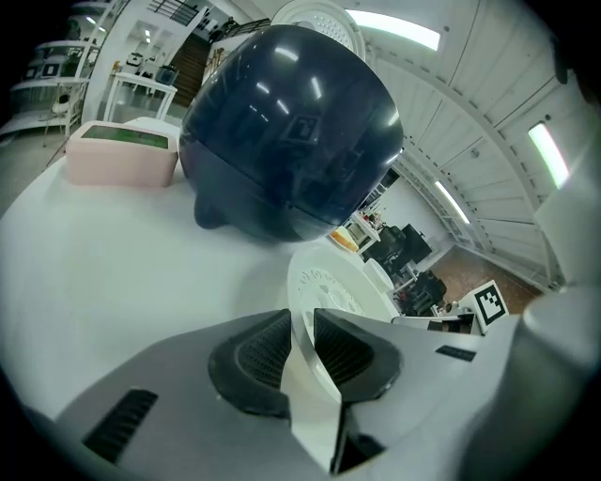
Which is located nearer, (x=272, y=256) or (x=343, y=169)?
(x=343, y=169)

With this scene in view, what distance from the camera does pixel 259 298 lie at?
13.5 centimetres

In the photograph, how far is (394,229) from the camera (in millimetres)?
2324

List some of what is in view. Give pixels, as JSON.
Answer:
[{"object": "pink box", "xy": [122, 151]}]

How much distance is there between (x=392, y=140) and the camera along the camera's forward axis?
10.9cm

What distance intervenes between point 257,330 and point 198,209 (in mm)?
134

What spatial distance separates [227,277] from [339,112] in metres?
0.17

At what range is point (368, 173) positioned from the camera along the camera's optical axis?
126mm

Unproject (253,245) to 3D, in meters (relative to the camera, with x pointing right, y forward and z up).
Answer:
(-0.062, 0.177, -0.007)

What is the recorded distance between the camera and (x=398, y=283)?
11.893 feet

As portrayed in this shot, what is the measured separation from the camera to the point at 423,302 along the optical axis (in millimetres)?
2140

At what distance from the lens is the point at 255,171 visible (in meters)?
0.10

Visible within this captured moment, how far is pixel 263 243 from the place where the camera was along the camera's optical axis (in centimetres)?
19.3

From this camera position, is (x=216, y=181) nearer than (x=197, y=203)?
Yes

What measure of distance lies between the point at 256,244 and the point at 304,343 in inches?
5.11

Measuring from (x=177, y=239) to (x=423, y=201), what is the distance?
547.3 cm

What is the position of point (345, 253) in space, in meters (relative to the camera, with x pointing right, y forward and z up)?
(0.125, 0.394, -0.037)

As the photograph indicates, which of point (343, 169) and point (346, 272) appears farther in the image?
point (346, 272)
